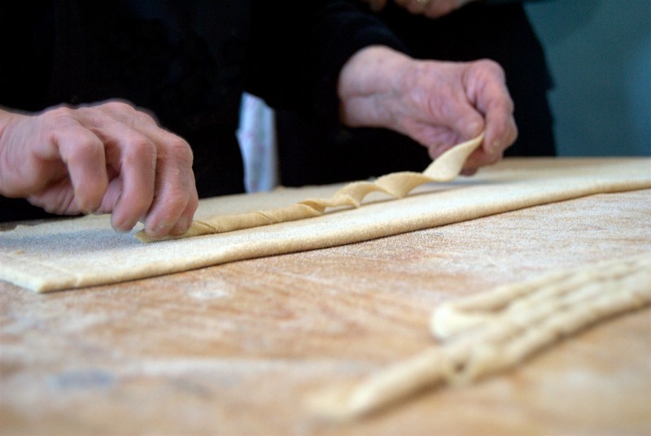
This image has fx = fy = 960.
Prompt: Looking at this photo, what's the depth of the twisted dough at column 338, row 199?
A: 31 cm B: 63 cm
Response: B

